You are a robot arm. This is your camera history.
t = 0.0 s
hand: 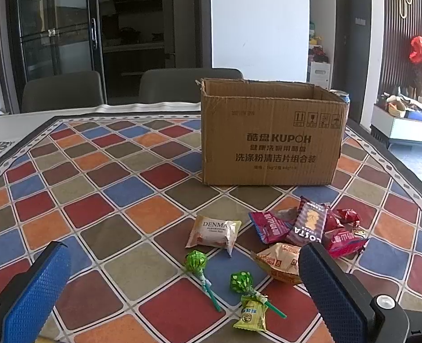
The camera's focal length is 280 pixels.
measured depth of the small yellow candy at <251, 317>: 9.1 in
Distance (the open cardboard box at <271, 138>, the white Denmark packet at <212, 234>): 6.8 in
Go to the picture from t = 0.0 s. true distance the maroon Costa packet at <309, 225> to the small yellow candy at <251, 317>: 5.5 in
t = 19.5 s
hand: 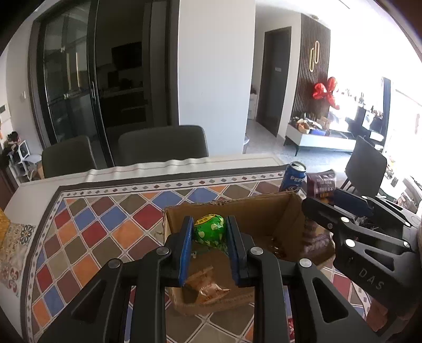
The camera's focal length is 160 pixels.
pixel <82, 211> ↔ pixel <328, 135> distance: 116.4 in
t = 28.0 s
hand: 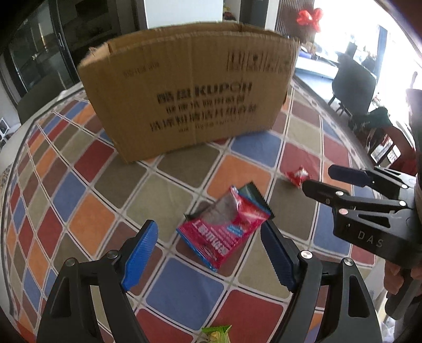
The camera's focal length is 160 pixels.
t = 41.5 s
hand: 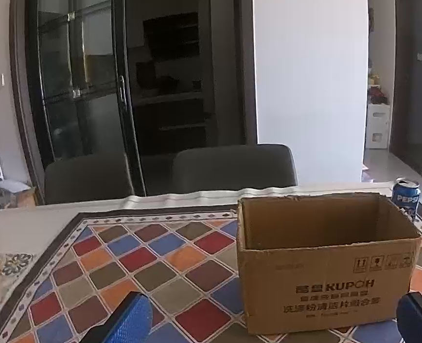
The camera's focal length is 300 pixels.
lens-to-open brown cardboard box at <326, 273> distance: 12.2 in
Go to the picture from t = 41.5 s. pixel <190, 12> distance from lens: 67.9 in
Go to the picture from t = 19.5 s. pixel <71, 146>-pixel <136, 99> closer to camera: pixel <71, 146>
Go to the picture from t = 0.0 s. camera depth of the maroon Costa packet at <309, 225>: 12.6 in
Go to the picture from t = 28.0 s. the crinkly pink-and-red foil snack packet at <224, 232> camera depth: 5.7 in
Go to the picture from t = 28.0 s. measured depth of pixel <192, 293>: 5.4 in
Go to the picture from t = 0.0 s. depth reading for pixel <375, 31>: 84.1 in
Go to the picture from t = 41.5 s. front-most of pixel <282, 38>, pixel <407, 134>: pixel <282, 38>
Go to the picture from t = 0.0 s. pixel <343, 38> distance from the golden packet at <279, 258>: 145.5 in
